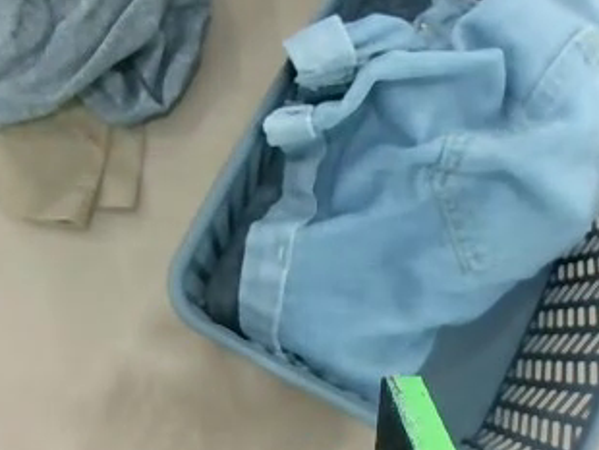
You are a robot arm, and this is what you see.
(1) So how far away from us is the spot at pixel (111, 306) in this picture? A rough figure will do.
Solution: 42 centimeters.
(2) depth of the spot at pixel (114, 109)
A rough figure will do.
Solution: 43 centimeters.
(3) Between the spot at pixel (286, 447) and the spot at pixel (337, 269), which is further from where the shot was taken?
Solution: The spot at pixel (286, 447).
